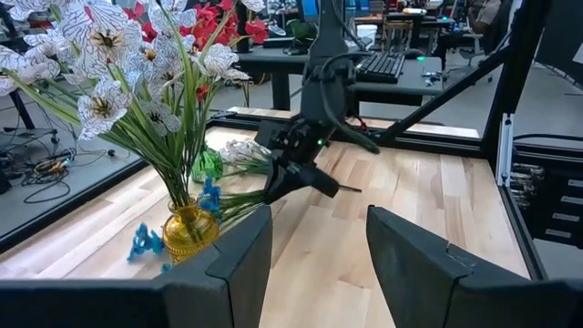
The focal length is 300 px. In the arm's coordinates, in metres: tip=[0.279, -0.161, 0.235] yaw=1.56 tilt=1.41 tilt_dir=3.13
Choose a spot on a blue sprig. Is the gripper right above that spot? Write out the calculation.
Blue sprig: at (144, 242)
Where the gripper would land: below the picture
Offset right in the picture ≈ -0.229 m
Offset up in the picture ≈ 0.243 m
Picture right, in the arm's axes = (cos(yaw), sin(yaw)) = (cos(1.56), sin(1.56)) = (0.011, 1.000)
Picture up, in the arm's axes = (-sin(yaw), cos(yaw)) = (-1.000, 0.011)
Move = offset right * picture right + offset up * picture up = -0.229 * (0.011, 1.000) + 0.243 * (-1.000, 0.011) = (-0.246, -0.226) m
New position = tip + move = (0.279, -0.161) + (-0.246, -0.226) = (0.033, -0.387) m
Distance to move = sqrt((-0.246)^2 + (-0.226)^2) = 0.334 m
Lined up (within 0.02 m)? 0.334 >= 0.02, so no
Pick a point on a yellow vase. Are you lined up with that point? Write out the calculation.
Yellow vase: at (191, 227)
Where the gripper would land: below the picture
Offset right in the picture ≈ -0.122 m
Offset up in the picture ≈ 0.171 m
Picture right, in the arm's axes = (cos(yaw), sin(yaw)) = (cos(1.56), sin(1.56)) = (0.011, 1.000)
Picture up, in the arm's axes = (-sin(yaw), cos(yaw)) = (-1.000, 0.011)
Move = offset right * picture right + offset up * picture up = -0.122 * (0.011, 1.000) + 0.171 * (-1.000, 0.011) = (-0.172, -0.120) m
New position = tip + move = (0.279, -0.161) + (-0.172, -0.120) = (0.107, -0.281) m
Distance to move = sqrt((-0.172)^2 + (-0.120)^2) = 0.210 m
Lined up (within 0.02 m)? 0.210 >= 0.02, so no
